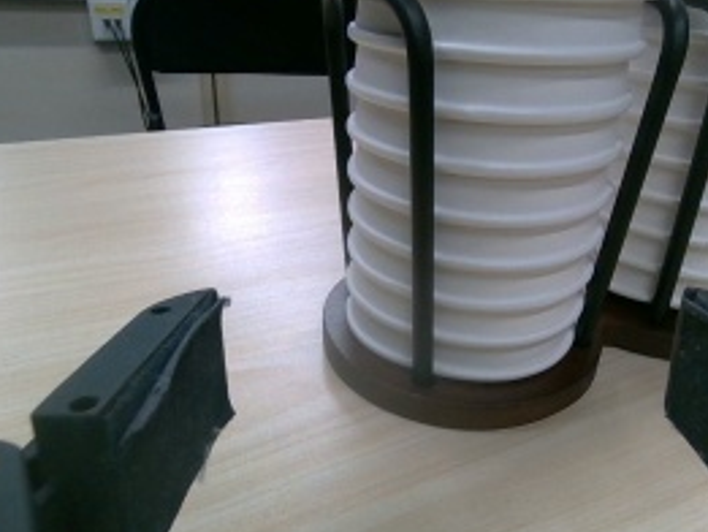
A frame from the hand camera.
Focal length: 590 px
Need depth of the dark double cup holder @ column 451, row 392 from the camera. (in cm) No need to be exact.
19 centimeters
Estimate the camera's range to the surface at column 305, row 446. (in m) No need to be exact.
0.18 meters
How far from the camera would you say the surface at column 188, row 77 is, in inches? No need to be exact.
57 inches
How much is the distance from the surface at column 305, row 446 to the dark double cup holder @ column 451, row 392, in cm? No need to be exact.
5 centimeters
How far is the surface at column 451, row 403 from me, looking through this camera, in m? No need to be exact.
0.19 meters
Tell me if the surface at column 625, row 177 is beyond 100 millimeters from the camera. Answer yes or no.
Yes
